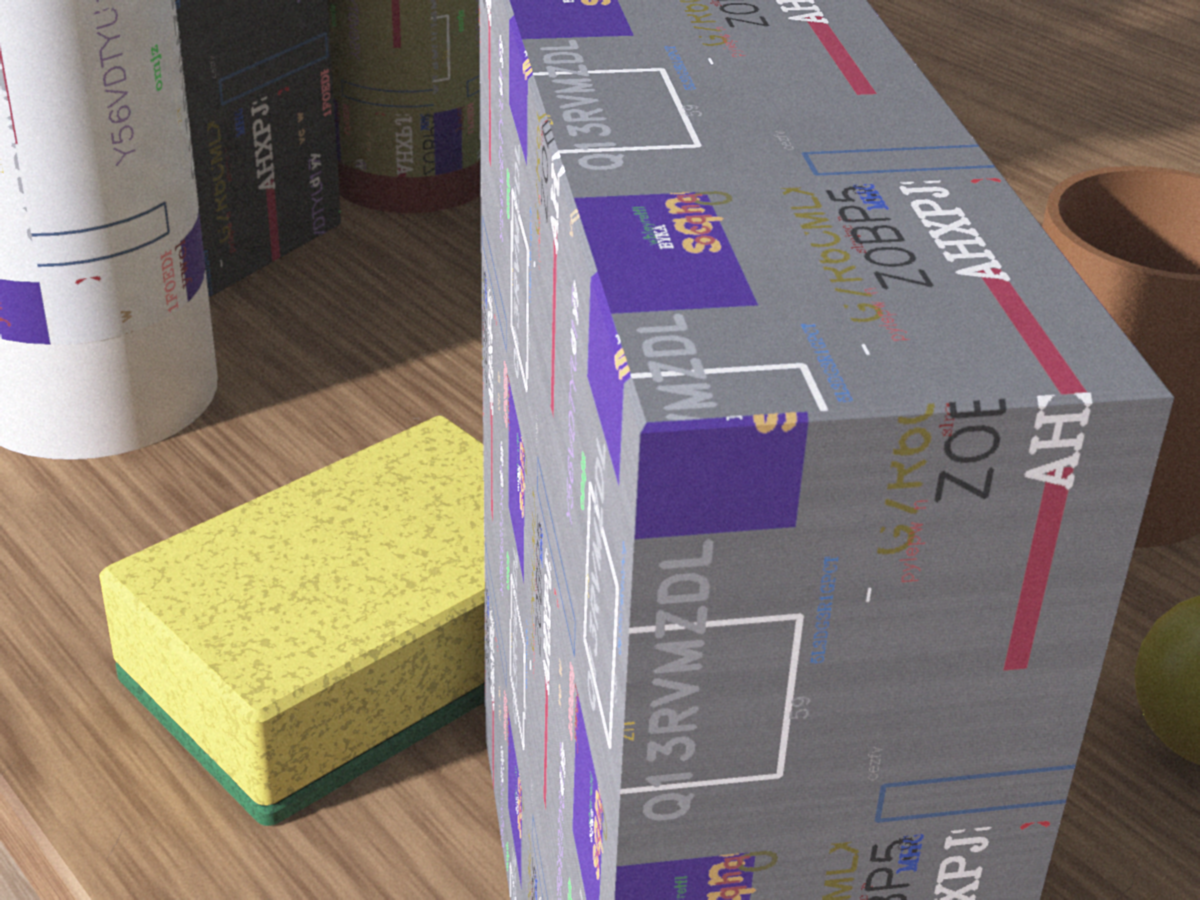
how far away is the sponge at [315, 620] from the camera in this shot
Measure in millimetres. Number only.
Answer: 407
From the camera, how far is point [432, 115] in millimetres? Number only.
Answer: 629
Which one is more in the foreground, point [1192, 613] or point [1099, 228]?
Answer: point [1192, 613]
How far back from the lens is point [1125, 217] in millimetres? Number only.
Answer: 507
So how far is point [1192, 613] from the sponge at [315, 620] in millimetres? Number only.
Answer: 208
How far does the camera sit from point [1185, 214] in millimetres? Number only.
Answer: 503
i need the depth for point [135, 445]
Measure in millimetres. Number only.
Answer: 521
